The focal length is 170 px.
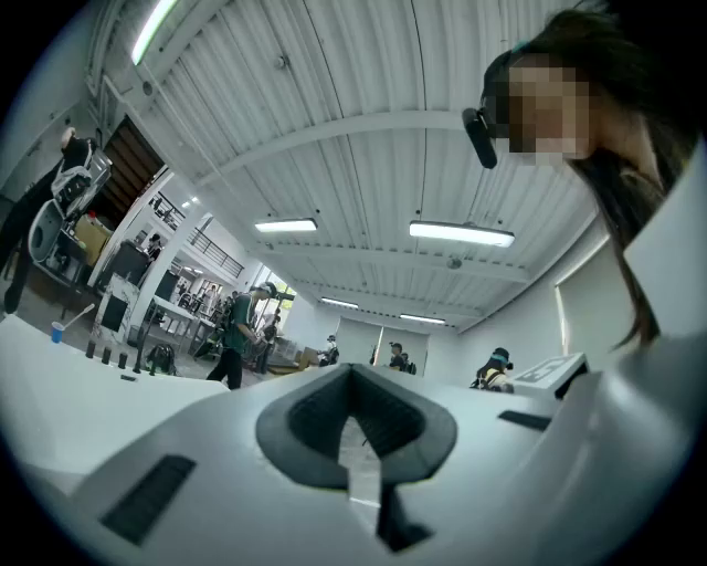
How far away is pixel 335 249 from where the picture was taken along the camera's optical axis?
2.899 meters

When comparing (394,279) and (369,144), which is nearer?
(369,144)

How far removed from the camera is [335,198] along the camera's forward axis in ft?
6.484

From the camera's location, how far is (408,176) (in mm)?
1468

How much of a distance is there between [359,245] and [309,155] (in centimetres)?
155.8

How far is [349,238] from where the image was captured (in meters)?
2.619

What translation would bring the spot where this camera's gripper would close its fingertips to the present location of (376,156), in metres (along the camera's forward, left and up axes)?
(1.267, -0.229, 1.278)

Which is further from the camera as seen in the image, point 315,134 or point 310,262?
point 310,262

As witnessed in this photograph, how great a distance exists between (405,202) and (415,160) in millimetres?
509

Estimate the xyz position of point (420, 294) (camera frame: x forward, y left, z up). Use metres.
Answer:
(3.732, -1.612, -0.280)

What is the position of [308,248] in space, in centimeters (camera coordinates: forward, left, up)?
(306.7, 81.3, 65.6)

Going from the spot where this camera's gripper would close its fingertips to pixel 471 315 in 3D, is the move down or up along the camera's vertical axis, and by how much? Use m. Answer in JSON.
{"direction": "down", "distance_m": 0.761}

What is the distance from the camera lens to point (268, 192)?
2123 millimetres

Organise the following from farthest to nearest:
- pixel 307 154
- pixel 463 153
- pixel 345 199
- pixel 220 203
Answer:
1. pixel 220 203
2. pixel 345 199
3. pixel 307 154
4. pixel 463 153

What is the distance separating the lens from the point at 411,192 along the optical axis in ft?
5.330

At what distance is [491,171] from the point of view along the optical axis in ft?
3.621

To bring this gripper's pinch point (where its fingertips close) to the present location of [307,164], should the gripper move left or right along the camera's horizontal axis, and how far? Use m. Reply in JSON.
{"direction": "left", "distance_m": 0.502}

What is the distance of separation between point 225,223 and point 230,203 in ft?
1.428

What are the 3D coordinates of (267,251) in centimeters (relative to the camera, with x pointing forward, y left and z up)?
(337.3, 182.3, 68.1)

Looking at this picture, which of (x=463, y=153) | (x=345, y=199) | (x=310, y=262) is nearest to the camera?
(x=463, y=153)

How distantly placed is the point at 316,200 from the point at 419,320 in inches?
143.33

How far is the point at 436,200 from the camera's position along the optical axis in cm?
160.2

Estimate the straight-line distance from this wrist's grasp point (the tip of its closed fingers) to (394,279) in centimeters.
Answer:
341.8

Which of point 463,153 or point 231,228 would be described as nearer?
point 463,153

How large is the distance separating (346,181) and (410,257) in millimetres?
1447

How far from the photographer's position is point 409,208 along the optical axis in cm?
181.0

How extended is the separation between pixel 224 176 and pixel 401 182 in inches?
100.79
